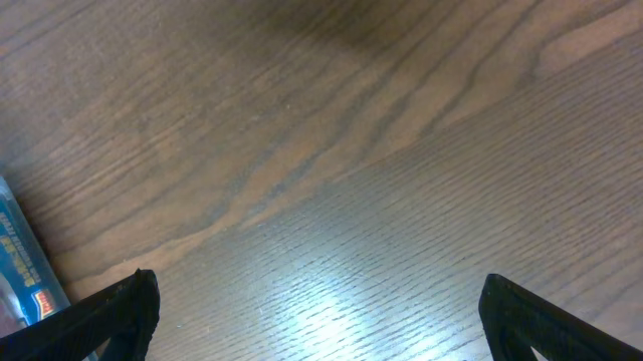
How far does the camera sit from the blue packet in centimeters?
I'd say 23.6 cm.
